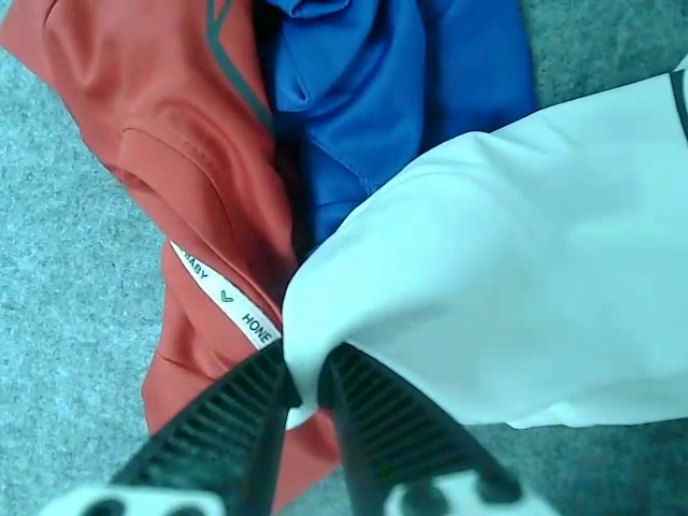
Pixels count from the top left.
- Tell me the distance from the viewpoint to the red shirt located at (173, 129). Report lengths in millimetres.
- 159 millimetres
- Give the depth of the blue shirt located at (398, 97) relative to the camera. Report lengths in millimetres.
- 173 millimetres
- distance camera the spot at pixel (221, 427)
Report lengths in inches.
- 3.7 inches
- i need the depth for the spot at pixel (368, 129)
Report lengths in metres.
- 0.178 metres
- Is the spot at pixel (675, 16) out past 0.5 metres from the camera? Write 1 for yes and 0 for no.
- 0
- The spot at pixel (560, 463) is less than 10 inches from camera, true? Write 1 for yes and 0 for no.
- 1
